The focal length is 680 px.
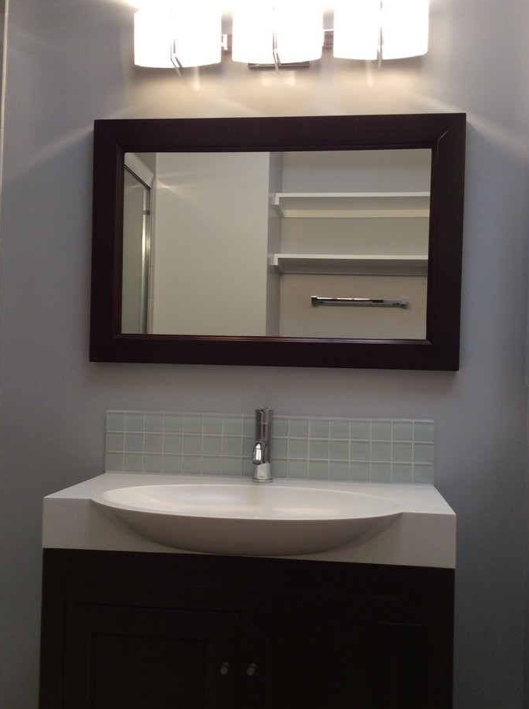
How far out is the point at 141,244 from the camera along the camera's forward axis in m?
1.80

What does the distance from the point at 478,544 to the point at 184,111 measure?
4.43 feet

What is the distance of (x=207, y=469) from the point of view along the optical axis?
1.79 meters

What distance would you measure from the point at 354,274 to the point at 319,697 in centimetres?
96

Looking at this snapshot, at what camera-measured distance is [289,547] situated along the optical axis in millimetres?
1316

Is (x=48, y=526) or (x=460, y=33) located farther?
(x=460, y=33)

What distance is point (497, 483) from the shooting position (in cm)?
169

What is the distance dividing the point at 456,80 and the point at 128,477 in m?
1.30

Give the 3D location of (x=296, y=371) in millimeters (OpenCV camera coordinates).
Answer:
(83, 45, 1769)

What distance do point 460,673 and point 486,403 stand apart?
68 centimetres

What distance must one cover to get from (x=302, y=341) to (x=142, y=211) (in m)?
0.55

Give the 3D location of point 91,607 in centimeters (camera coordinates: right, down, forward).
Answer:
(-36, 53, 142)

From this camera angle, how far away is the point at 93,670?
141 centimetres

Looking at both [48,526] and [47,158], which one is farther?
[47,158]

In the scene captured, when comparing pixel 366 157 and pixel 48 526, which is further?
pixel 366 157

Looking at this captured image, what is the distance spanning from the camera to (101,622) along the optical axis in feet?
4.64

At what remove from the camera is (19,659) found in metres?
1.82

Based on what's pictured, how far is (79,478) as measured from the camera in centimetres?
184

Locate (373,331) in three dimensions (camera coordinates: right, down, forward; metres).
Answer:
(0.27, -0.06, 1.71)

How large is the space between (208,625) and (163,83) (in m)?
1.35

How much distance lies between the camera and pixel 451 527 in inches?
52.6
